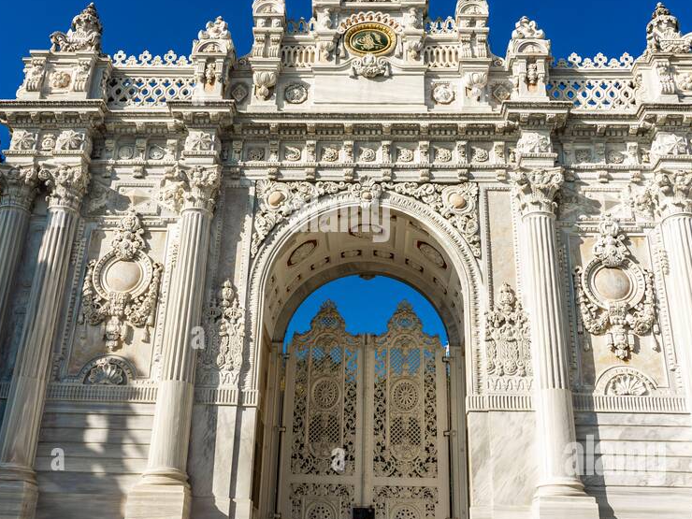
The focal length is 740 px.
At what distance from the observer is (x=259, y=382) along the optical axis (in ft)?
50.5

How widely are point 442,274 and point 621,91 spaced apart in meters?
5.97

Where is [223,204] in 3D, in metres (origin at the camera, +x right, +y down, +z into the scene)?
(-2.74, -1.23, 16.45)

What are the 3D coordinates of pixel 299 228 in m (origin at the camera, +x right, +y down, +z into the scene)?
(-1.02, -0.68, 16.18)

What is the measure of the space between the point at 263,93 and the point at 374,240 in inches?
170

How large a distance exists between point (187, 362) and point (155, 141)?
18.2ft

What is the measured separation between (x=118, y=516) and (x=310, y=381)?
5.95 meters

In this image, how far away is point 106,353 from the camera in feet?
49.8

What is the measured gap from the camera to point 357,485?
17.3m

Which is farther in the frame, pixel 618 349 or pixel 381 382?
pixel 381 382

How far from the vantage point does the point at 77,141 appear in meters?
16.5

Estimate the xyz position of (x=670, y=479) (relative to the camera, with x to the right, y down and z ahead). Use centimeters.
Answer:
(599, 407, 1378)

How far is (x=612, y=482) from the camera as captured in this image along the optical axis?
13.8m

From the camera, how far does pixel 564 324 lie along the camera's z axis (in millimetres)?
14968

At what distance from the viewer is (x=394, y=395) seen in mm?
17928

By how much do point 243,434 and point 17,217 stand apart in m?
6.79

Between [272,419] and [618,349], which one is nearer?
[618,349]

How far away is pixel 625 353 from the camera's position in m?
14.9

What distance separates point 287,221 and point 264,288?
1.63 m

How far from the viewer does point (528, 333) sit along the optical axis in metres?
15.0

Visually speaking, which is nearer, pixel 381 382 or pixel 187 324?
pixel 187 324
